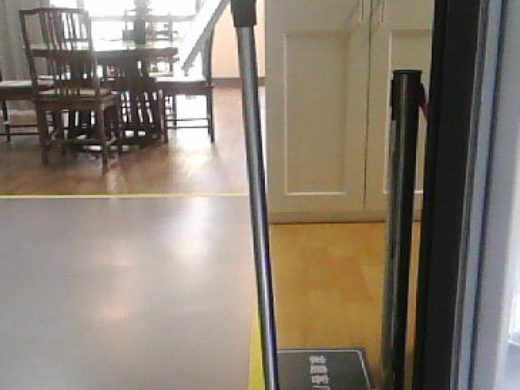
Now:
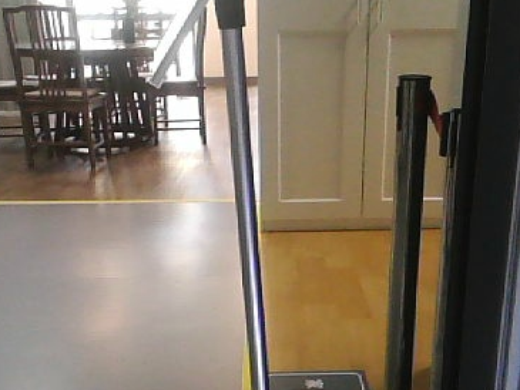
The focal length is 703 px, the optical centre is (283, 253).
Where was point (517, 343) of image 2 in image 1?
[473, 277]
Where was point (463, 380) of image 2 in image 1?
[432, 310]
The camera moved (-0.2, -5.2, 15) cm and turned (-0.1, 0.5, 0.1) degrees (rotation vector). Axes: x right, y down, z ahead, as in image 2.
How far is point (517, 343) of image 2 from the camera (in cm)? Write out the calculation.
In image 1: (473, 277)
Lens distortion: small
Without the rotation = (473, 277) rotated by (0.1, -0.5, -0.1) degrees = (466, 275)
Parallax in y = 275 - 343 = -68 px
Pixels from centre = 275 - 253 = 22 px
Depth = (focal length × move down - pixels from centre × move ahead) / parallax = (703 × (-5.2) - 22 × 15) / (-68) = (-3655.6 - 330) / (-68) = -3985.6 / (-68) = 58.6 cm
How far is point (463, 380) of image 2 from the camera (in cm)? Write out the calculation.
In image 1: (432, 310)
Lens distortion: small
Without the rotation = (432, 310) rotated by (0.1, -0.5, -0.1) degrees = (426, 308)
Parallax in y = 308 - 380 = -72 px
Pixels from centre = 308 - 253 = 55 px
Depth = (focal length × move down - pixels from centre × move ahead) / parallax = (703 × (-5.2) - 55 × 15) / (-72) = (-3655.6 - 825) / (-72) = -4480.6 / (-72) = 62.2 cm
